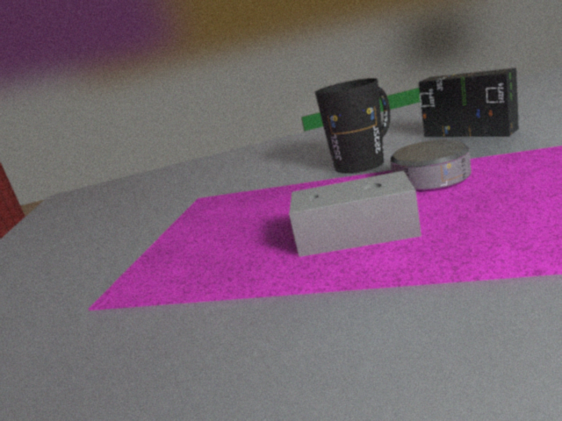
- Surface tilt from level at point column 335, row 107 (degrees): 87
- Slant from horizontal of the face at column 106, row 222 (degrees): 0
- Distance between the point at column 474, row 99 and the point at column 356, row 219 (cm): 33.7
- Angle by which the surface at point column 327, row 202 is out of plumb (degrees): 88
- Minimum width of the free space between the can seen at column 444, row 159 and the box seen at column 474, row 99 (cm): 12.5
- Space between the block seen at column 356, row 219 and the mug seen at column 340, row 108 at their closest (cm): 15.9
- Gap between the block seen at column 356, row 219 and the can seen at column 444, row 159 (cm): 4.9
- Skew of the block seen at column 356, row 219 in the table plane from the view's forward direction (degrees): 82
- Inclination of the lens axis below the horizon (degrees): 20
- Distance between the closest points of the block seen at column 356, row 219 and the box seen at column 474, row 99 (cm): 25.7
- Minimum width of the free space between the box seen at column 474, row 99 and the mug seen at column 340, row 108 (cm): 5.2
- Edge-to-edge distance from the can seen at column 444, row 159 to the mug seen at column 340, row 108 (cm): 5.7
